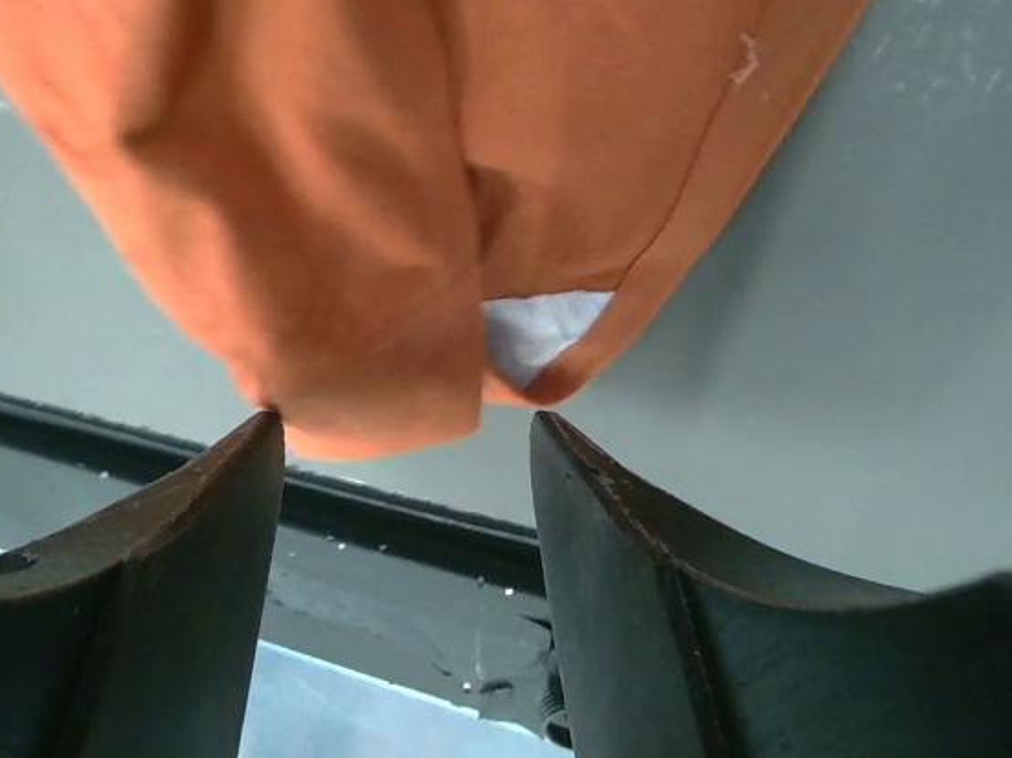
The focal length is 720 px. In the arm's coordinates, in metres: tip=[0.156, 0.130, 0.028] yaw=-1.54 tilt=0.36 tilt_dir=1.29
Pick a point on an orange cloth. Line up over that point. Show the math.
Orange cloth: pixel (353, 111)
Spot straight below the gripper: (406, 424)
Error right in the picture ≈ -0.012 m
Error up in the picture ≈ 0.063 m
Picture right, in the arm's axes = (cos(yaw), sin(yaw)) = (cos(-1.54), sin(-1.54)) = (0.031, -1.000)
Picture up, in the arm's axes = (-sin(yaw), cos(yaw)) = (1.000, 0.031)
Move = error right × picture right + error up × picture up = -0.012 × (0.031, -1.000) + 0.063 × (1.000, 0.031) = (0.063, 0.014) m
Target = tip + move = (0.156, 0.130) + (0.063, 0.014) = (0.219, 0.144) m
Length of the move = √(0.063² + 0.014²) = 0.065 m
Lined up already (within 0.02 m)? 0.065 ≥ 0.02, so no
